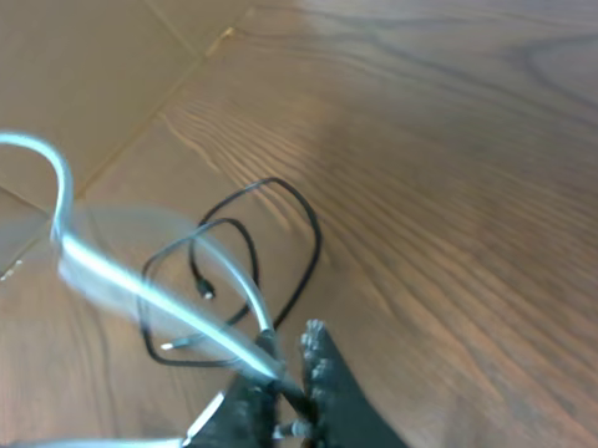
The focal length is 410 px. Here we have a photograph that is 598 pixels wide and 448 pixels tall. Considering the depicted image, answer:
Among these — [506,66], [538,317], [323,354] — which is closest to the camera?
[323,354]

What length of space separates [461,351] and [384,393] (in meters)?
0.057

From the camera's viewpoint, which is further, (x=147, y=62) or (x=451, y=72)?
(x=147, y=62)

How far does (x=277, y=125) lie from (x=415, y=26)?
191 millimetres

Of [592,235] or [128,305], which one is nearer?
[592,235]

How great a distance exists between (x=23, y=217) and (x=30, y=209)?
0.017 meters

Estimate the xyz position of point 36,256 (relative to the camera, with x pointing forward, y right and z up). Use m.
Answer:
(0.661, -0.444, -0.056)

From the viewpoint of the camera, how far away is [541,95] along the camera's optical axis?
329 mm

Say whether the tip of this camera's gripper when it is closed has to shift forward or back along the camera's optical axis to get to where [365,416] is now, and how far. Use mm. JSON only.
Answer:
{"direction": "back", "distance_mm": 37}

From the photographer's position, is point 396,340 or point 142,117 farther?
point 142,117

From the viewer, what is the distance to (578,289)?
24.7 cm

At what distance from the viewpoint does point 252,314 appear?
0.363m

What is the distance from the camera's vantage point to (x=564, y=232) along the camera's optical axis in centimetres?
26.7

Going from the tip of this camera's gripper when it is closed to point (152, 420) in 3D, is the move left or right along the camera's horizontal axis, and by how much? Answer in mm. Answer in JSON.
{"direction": "left", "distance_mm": 128}

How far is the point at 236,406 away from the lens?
61 millimetres

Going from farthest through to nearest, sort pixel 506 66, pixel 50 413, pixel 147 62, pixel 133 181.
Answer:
1. pixel 147 62
2. pixel 133 181
3. pixel 50 413
4. pixel 506 66

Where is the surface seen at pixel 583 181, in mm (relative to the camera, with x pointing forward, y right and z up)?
(278, 192, 29)

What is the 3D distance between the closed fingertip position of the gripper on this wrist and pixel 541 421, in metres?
0.201

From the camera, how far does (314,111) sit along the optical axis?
47.1 cm

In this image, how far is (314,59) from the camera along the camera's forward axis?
20.93 inches

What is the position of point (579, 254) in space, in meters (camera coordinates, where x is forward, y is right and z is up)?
(0.256, 0.174, -0.019)

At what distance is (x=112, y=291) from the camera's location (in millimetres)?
497

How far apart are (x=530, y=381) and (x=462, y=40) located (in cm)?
32.4

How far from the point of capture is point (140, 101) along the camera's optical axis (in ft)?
2.265

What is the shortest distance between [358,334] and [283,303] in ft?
0.252

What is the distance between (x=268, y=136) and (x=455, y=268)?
0.287 m

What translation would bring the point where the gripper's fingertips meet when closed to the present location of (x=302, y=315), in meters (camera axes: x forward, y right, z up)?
(0.241, 0.007, -0.041)
